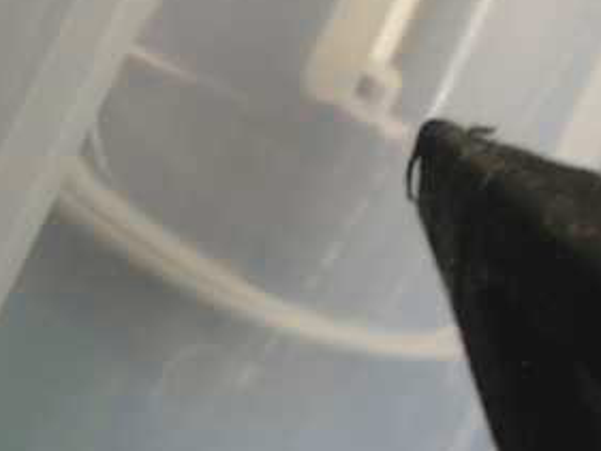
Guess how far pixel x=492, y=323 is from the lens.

14.6 cm

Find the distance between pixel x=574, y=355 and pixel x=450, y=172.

3.9 cm

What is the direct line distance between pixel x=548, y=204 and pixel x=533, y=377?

1.9 cm

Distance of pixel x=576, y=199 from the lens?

13.2 cm

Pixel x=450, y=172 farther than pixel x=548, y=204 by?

2.5 cm

